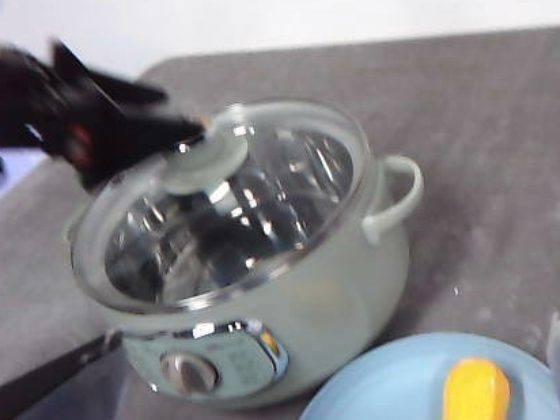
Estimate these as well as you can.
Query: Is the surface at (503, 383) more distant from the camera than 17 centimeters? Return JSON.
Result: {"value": true}
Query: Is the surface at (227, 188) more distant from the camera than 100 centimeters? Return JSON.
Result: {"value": false}
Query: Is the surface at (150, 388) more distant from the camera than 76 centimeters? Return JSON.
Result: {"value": false}
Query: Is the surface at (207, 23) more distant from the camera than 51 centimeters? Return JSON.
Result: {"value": true}
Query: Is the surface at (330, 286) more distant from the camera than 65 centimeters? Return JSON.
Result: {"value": false}
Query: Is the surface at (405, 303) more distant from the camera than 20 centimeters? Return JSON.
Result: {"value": true}
